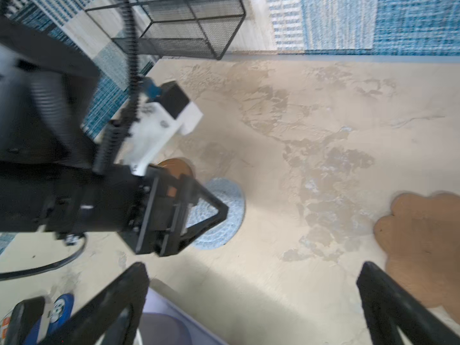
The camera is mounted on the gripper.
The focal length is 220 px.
the tan flower coaster at [455, 264] horizontal offset from tool tip ... 199 mm to the right
jaw tips to the tan flower coaster at [455, 264] forward along the approach axis ... 79 mm
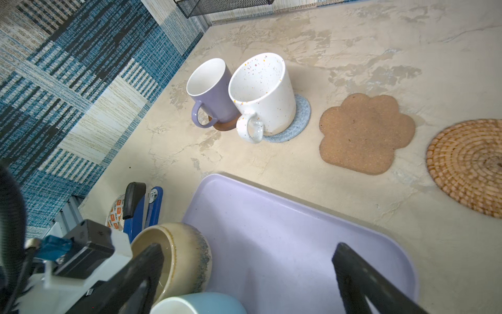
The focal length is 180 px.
the tape roll at [116, 214] horizontal offset from tool tip ... 281 mm to the left
jaw tips to the blue stapler at [152, 207] forward along the approach axis ... 221 mm
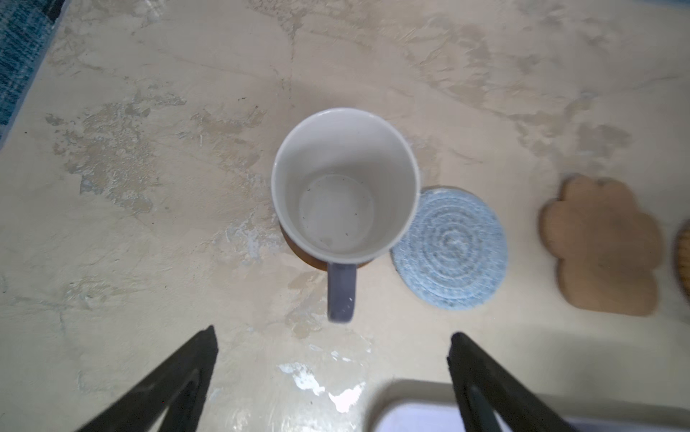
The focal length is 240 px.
the lavender cup at [343, 187] horizontal offset from tool tip ... 14 mm to the right
jaw tips to the lavender cup at [343, 187] forward along the approach axis ... 154 mm
